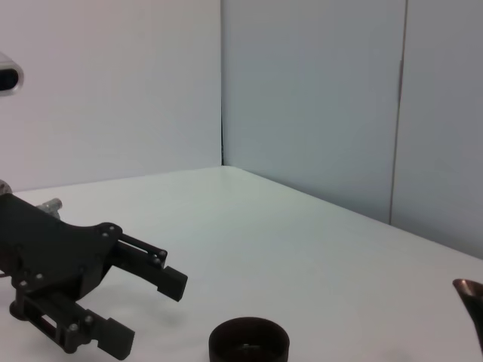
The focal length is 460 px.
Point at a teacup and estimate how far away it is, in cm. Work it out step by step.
Location: (249, 344)
Edges: (209, 339), (289, 339)
Span in pixels = 289 - 209 = 80 px
True span ~ 5.2 cm
Depth = focal length * true span / span in pixels = 460 * 5.2 / 80 = 29.9 cm
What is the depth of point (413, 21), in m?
0.52
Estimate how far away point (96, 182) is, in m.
0.76
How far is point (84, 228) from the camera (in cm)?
30.4
